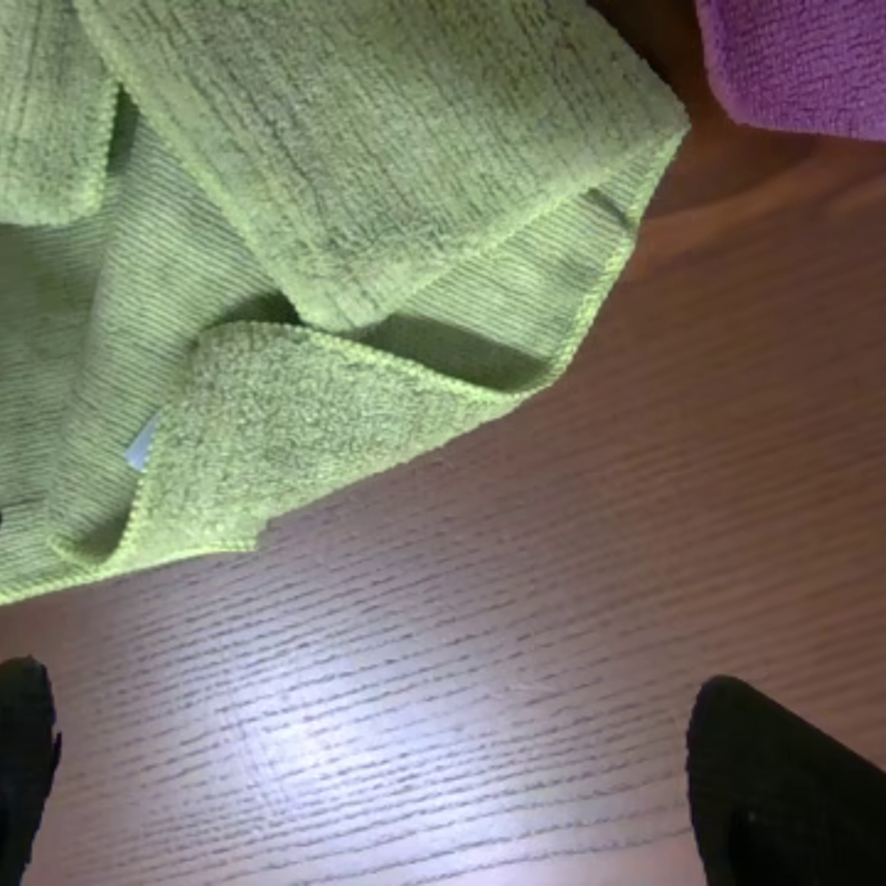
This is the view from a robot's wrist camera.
Q1. one word, left or right: which side of the purple cloth located at <865, 70> is the small white tag located at <139, 446> on in the picture?
A1. left

Q2. fingertips short of the purple cloth located at <865, 70> after moving the gripper 7.1 cm forward?
A2. Yes.

